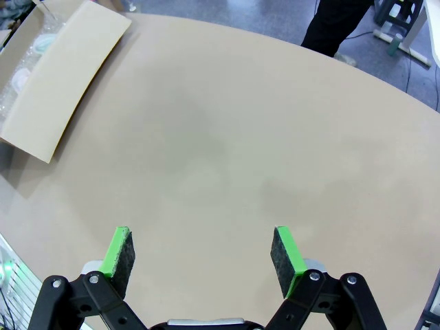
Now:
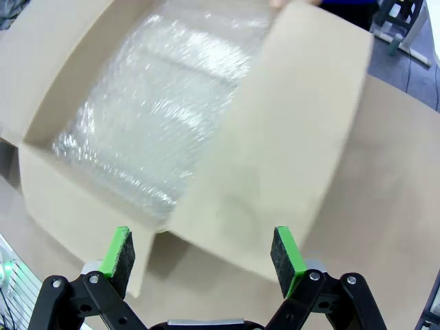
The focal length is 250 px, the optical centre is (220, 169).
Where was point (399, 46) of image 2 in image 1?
[399, 46]
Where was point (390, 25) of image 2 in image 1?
[390, 25]
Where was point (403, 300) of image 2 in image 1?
[403, 300]
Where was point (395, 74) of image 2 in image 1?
[395, 74]
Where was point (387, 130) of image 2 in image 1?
[386, 130]
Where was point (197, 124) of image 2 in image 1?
moved
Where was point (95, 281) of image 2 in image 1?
on the gripper
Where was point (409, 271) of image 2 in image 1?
[409, 271]
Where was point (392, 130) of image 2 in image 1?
[391, 130]
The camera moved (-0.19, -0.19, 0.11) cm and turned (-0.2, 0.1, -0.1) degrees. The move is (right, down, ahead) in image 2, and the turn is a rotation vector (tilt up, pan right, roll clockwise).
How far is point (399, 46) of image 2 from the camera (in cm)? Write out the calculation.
Match in image 1: (399, 46)
Lens distortion: too large to triangulate
Estimated depth ≈ 118.6 cm
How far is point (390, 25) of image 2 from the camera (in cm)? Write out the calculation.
Match in image 1: (390, 25)
Lens distortion: too large to triangulate
Estimated depth ≈ 127.2 cm
